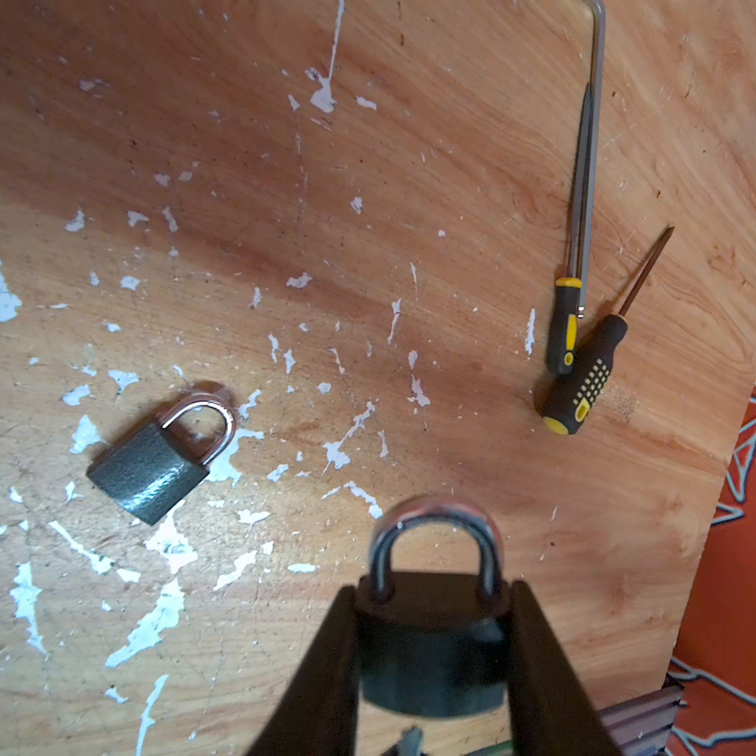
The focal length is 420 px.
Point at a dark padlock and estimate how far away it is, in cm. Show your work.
Pixel: (433, 620)
Edge pixels: (355, 606), (509, 606)
Apparent size = 509 - 355 = 154 px
Actual size ~ 3.0 cm
Depth = focal length * actual size / apparent size = 420 * 3.0 / 154 = 8.2 cm
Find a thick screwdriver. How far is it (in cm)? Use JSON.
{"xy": [572, 397], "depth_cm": 28.2}
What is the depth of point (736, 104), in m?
0.38
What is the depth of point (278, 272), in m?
0.19
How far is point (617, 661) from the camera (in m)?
0.43
